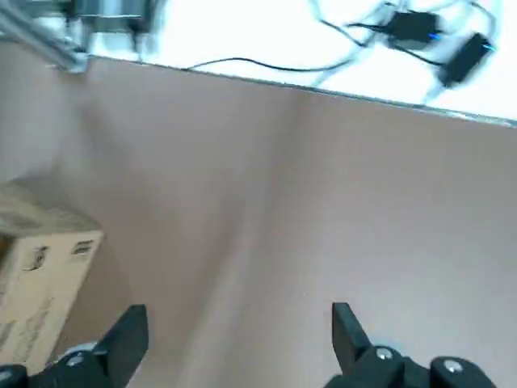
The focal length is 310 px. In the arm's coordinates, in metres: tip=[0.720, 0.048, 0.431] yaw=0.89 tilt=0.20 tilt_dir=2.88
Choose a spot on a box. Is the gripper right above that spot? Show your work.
Box: pixel (49, 242)
Where the gripper would land: (275, 241)
Error right in the picture ~ -0.342 m
Error up in the picture ~ 0.007 m
Picture right, in the arm's axes = (cos(yaw), sin(yaw)) = (cos(0.89), sin(0.89)) = (0.629, 0.777)
Picture up, in the arm's axes = (-sin(yaw), cos(yaw)) = (-0.777, 0.629)
Move = error right * picture right + error up * picture up = -0.342 * (0.629, 0.777) + 0.007 * (-0.777, 0.629) = (-0.221, -0.261) m
Target = tip + move = (0.720, 0.048) + (-0.221, -0.261) = (0.499, -0.213) m
Distance to move = sqrt((-0.221)**2 + (-0.261)**2) = 0.342 m
Lined up (within 0.02 m)? 0.342 >= 0.02, so no
